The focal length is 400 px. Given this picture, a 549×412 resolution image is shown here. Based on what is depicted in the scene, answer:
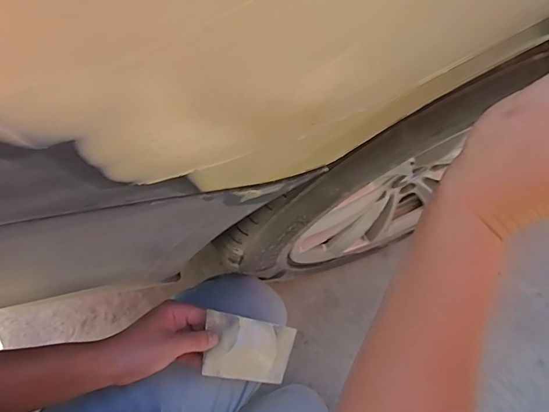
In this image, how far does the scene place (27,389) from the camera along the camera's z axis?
401 mm

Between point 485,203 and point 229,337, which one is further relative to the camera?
point 229,337

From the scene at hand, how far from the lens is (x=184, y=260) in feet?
1.400

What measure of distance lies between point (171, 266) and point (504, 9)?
1.210 ft

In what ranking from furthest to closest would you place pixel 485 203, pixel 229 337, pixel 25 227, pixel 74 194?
1. pixel 229 337
2. pixel 25 227
3. pixel 74 194
4. pixel 485 203

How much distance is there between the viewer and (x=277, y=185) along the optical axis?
0.290m

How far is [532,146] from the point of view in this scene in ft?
0.648

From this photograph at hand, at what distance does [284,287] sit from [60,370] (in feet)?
1.890

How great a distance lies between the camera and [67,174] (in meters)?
0.225

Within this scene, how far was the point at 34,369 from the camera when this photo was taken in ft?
1.326

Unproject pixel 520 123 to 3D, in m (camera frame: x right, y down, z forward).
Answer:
(0.124, -0.041, 0.199)

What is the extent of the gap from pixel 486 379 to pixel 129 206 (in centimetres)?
91.5

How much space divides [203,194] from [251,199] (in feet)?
0.127

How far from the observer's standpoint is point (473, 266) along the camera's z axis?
22.6cm

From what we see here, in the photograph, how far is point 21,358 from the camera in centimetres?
41.1

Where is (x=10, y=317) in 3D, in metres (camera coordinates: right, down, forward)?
(-0.600, 0.253, 0.898)

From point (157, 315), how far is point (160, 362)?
0.168 ft

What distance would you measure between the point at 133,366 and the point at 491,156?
397mm

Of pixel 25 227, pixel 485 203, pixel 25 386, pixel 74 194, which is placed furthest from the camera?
pixel 25 386

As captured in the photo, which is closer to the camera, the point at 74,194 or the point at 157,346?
the point at 74,194

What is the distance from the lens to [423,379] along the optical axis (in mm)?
236

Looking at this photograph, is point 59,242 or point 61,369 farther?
point 61,369

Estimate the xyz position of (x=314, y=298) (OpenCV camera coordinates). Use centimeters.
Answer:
(9.4, 21.5, 91.8)
